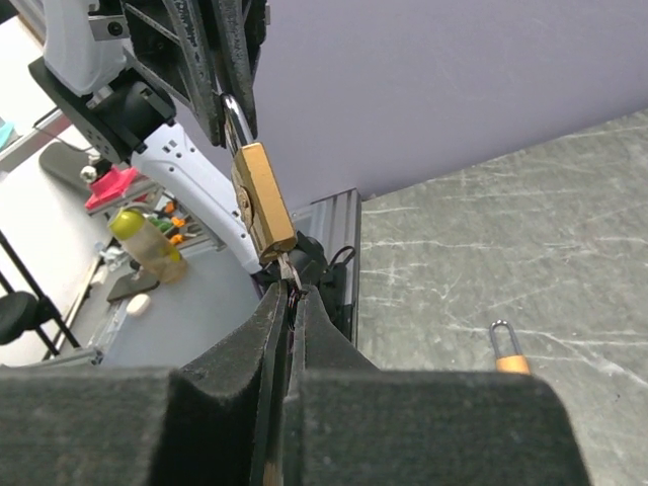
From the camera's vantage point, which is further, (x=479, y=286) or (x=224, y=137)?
(x=479, y=286)

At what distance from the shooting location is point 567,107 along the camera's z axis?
683mm

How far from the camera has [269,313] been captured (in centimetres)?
11.3

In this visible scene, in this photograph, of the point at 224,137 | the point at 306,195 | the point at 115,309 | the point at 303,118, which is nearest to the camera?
the point at 224,137

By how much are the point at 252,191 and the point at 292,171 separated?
68.7 centimetres

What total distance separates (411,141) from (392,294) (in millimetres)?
284

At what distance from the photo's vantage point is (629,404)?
391 mm

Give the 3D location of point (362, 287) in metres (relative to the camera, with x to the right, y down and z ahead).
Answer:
(0.056, 0.064, 0.641)

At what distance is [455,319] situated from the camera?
0.53 m

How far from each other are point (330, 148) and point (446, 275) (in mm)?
318

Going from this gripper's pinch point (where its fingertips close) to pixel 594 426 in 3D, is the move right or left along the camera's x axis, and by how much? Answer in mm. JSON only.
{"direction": "right", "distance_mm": 248}

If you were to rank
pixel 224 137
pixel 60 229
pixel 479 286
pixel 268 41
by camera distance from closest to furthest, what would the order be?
pixel 224 137
pixel 479 286
pixel 268 41
pixel 60 229

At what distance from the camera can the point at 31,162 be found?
285.9cm

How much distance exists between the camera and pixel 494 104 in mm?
692

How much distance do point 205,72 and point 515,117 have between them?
67.1cm

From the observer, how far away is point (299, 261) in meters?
0.53

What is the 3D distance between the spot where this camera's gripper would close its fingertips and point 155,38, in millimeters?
124

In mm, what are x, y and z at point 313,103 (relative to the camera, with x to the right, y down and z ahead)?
(-18, -228, 717)

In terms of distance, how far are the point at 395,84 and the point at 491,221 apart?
258 mm

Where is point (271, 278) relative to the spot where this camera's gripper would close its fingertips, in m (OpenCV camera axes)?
(-0.053, 0.025, 0.376)

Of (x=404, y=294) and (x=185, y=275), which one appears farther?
(x=185, y=275)

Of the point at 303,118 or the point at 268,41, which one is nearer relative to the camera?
the point at 268,41

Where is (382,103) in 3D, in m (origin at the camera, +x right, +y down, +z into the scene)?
(0.093, -0.224, 0.708)

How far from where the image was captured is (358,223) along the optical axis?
0.76 m

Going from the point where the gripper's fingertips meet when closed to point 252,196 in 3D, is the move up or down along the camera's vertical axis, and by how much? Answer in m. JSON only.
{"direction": "up", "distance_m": 0.033}

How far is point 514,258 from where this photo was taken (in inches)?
21.93

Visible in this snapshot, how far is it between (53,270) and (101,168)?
1.73 meters
